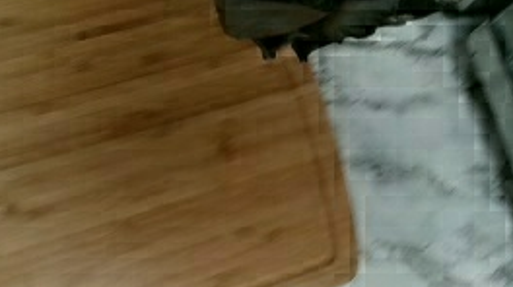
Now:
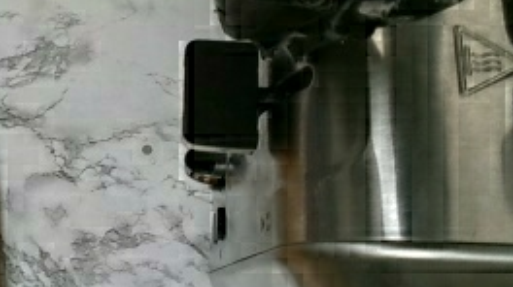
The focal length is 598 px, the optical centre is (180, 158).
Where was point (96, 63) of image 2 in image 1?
out of view
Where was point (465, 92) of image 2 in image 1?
out of view
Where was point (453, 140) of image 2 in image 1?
out of view
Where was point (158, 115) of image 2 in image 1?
out of view
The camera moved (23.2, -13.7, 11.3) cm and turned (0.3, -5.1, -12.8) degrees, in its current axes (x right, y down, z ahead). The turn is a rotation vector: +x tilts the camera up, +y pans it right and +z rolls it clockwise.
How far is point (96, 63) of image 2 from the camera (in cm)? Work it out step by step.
Match in image 1: out of view, so can't triangulate
Depth by eye ≈ 36.3 cm
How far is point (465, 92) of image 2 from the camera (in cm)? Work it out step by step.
Match in image 1: out of view, so can't triangulate
Depth by eye ≈ 16.9 cm
